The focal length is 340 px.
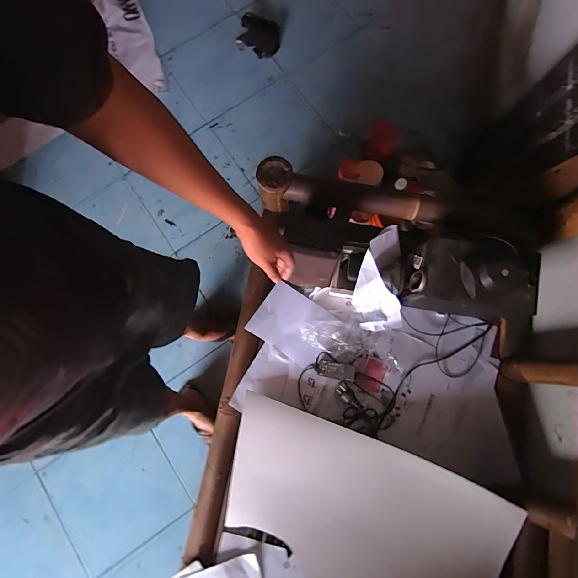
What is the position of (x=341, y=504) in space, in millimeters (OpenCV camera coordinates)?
(121, 493, 780)

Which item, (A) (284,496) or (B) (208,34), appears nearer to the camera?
(A) (284,496)

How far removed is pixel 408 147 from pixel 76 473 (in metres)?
1.705

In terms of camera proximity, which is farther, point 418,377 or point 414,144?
point 414,144

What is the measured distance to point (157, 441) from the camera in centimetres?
118.3

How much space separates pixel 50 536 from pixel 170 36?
6.611ft

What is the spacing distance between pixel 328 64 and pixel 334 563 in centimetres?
171.6

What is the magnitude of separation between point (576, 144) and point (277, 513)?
1068mm

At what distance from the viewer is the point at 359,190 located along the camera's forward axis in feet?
2.818

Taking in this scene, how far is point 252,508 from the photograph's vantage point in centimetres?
79.9

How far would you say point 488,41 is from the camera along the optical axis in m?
1.312

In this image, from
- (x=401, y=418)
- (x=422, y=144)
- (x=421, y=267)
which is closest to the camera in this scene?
(x=421, y=267)

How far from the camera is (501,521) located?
69.7 centimetres

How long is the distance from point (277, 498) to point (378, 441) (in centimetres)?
27.2

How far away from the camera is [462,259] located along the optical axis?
0.707 metres

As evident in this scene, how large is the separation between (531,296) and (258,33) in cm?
146.6

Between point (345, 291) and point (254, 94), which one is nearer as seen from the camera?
point (345, 291)

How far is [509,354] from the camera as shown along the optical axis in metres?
0.863

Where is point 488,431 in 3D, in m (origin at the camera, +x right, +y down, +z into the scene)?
(0.477, 0.341, 0.815)

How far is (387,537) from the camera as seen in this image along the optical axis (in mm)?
787

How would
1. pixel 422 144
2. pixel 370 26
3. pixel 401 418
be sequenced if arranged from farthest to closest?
pixel 370 26, pixel 422 144, pixel 401 418

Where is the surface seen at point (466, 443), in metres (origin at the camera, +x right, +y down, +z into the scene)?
(0.420, 0.365, 0.805)

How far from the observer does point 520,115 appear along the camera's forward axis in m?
1.013
